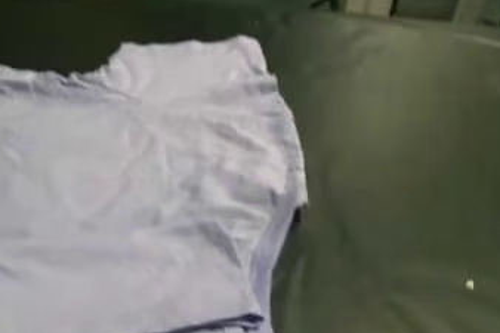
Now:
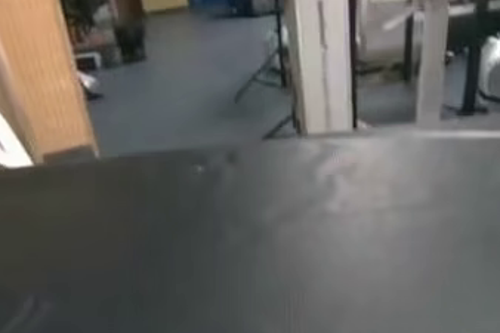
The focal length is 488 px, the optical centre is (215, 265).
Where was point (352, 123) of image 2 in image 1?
[390, 11]
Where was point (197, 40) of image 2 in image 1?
out of view
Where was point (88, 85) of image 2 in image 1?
out of view
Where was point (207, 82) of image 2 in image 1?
out of view
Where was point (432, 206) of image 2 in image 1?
[430, 89]
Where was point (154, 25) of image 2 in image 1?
out of view
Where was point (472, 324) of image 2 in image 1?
[429, 165]
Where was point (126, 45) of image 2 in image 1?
out of view
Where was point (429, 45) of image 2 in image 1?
out of view
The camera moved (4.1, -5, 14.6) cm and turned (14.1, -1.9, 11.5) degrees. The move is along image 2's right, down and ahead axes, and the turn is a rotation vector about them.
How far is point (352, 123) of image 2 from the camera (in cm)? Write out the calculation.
Same point in image 1: (390, 11)
Lens distortion: small
Corrected for the turn = (390, 11) rotated by (-14.1, 1.9, -11.5) degrees = (352, 119)
Shift in y = 119 - 123 = -4 px, too small to triangulate
Depth ≈ 118.8 cm
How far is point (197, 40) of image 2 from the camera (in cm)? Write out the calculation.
Same point in image 1: out of view, so can't triangulate
Depth ≈ 494.0 cm
